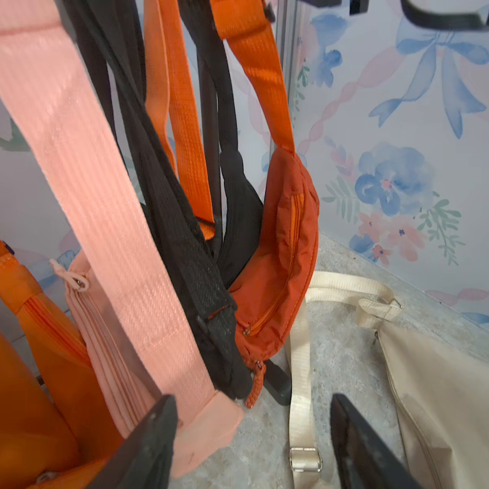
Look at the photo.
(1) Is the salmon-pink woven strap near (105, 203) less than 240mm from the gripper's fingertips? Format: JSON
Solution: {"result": true}
